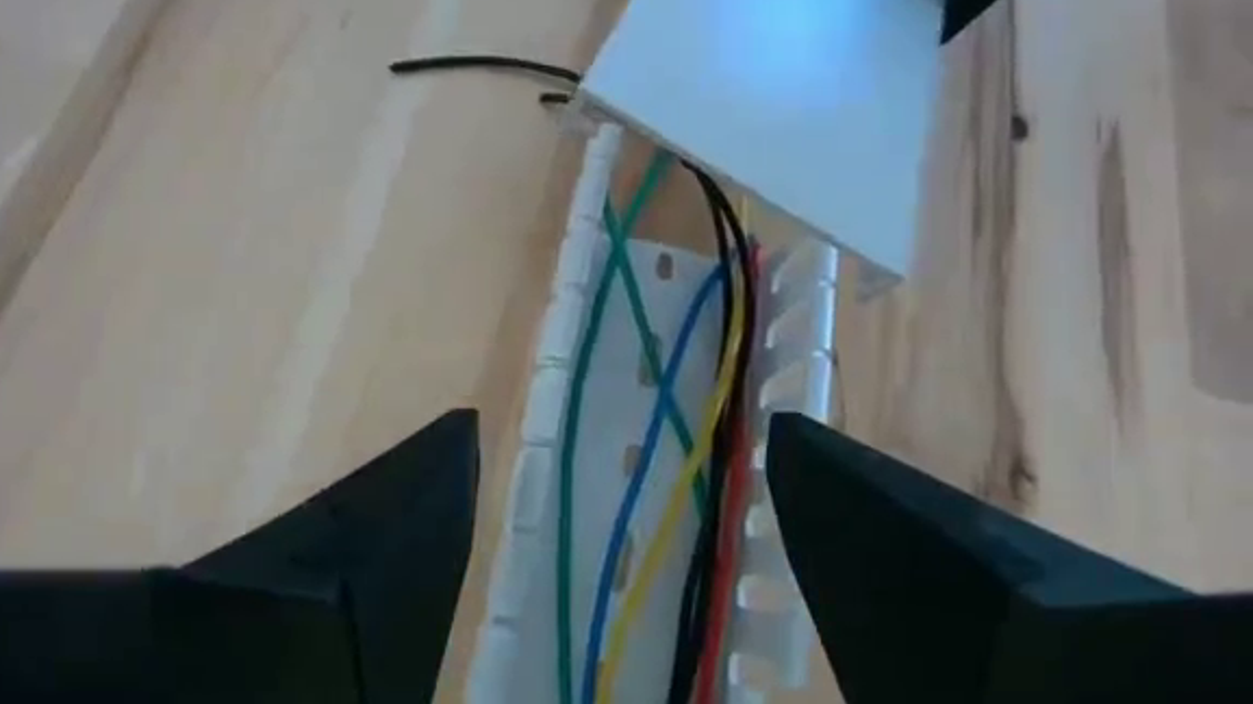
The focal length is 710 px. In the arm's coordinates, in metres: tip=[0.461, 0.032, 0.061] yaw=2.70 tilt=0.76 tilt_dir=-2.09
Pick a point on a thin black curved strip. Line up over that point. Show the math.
Thin black curved strip: at (478, 61)
Where the gripper would land: (587, 511)
Error right in the image ≈ -0.031 m
Error up in the image ≈ 0.133 m
Image right, in the arm's axes = (cos(yaw), sin(yaw)) = (cos(2.70), sin(2.70)) = (-0.904, 0.427)
Image up, in the arm's axes = (-sin(yaw), cos(yaw)) = (-0.427, -0.904)
Move = error right × image right + error up × image up = -0.031 × (-0.904, 0.427) + 0.133 × (-0.427, -0.904) = (-0.029, -0.133) m
New position = tip + move = (0.461, 0.032) + (-0.029, -0.133) = (0.432, -0.101) m
Length of the move = √((-0.029)² + (-0.133)²) = 0.136 m
Lined up before the move (within 0.02 m)? 0.136 ≥ 0.02, so no
